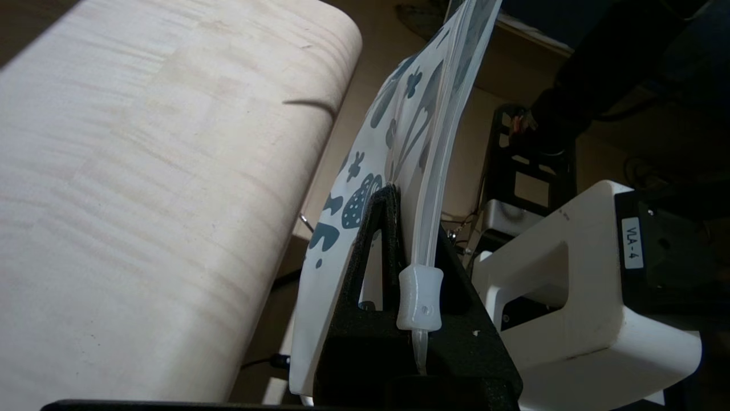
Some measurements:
(1) Can you see whether point (377, 44) or point (73, 176) is farther from the camera?
Solution: point (377, 44)
(2) Can you see whether point (506, 250) or point (679, 225) is farther from the camera?
Solution: point (506, 250)
(3) Can you see whether point (453, 354) or point (604, 309) is farther from the camera?
Solution: point (604, 309)
(4) Point (506, 250) to point (377, 44), how far?
Solution: roughly 128.3 centimeters
(5) Check: point (534, 330) nearer than 70 centimeters to camera?
Solution: yep
